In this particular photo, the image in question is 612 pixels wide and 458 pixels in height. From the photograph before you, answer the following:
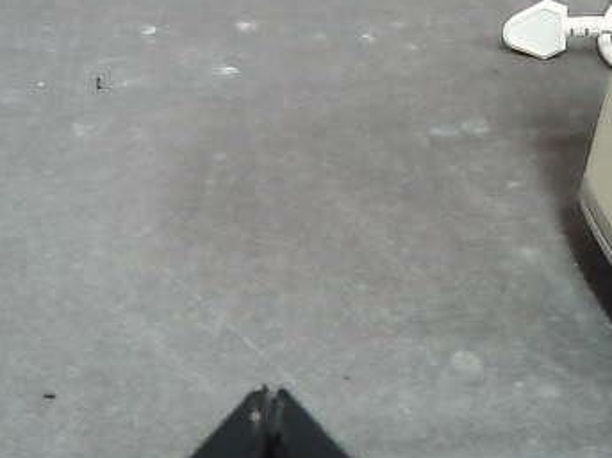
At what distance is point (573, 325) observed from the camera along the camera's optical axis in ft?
1.00

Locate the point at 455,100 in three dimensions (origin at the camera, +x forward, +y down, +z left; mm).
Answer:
(456, -71, -83)

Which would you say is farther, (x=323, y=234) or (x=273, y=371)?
(x=323, y=234)

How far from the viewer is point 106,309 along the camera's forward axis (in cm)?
30.3

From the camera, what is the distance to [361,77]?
18.83 inches

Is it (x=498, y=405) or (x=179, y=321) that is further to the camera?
(x=179, y=321)

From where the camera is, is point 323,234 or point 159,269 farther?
point 323,234

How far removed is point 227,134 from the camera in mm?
417

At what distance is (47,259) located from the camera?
327 millimetres

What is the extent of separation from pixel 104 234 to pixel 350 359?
0.12m

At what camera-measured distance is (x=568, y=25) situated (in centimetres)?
50.0

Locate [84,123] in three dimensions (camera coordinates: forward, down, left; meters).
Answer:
(0.423, -0.055, 0.116)

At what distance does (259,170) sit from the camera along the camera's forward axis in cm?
38.9

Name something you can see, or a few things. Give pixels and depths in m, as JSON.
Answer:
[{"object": "white plug", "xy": [545, 29], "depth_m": 0.505}]

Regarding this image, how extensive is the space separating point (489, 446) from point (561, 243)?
12.1 cm

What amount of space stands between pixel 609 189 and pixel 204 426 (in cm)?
17.4

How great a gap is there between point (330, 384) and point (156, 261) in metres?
0.10

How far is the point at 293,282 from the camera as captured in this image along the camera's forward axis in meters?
0.32
